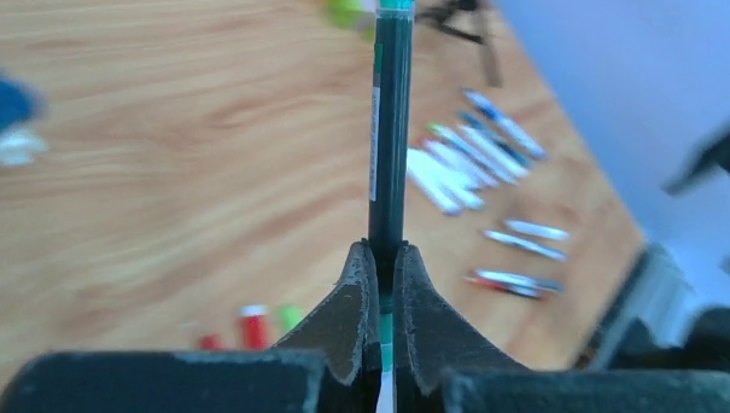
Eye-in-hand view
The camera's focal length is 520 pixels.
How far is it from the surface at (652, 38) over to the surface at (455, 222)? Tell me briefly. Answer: Somewhere around 45.4 cm.
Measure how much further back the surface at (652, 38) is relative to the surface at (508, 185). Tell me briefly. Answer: The gap is 11.1 cm.
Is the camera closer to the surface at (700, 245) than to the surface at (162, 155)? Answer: no
